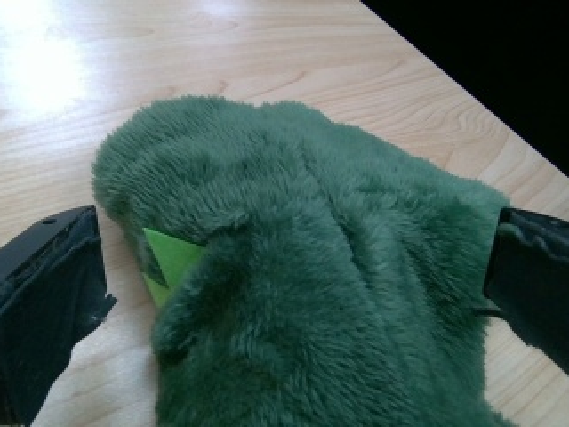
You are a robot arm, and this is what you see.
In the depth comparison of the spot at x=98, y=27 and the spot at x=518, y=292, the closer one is the spot at x=518, y=292.
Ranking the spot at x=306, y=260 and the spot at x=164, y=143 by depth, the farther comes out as the spot at x=164, y=143.
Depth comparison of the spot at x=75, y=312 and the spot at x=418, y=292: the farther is the spot at x=418, y=292.
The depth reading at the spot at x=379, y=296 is 0.091 m.
